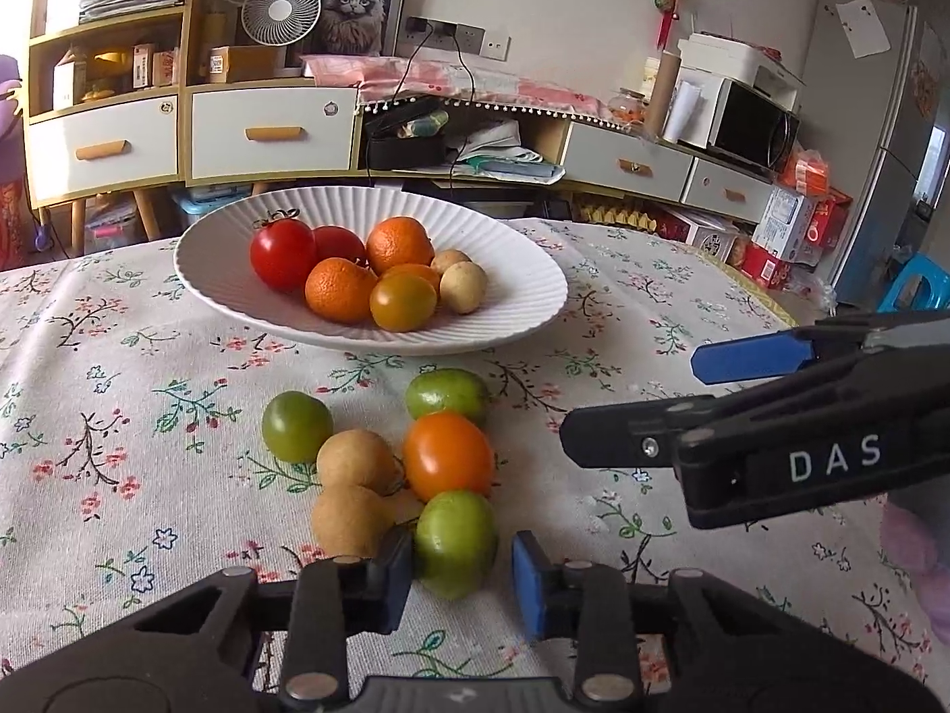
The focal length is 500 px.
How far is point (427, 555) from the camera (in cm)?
14.4
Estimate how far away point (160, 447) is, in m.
0.177
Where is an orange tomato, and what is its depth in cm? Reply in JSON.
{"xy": [449, 454], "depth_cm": 17.0}
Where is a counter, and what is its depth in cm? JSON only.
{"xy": [73, 382], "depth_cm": 19.0}
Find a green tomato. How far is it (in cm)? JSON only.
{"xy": [455, 552], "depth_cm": 14.4}
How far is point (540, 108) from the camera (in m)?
1.049
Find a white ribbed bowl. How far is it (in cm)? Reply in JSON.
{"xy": [525, 281], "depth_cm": 27.6}
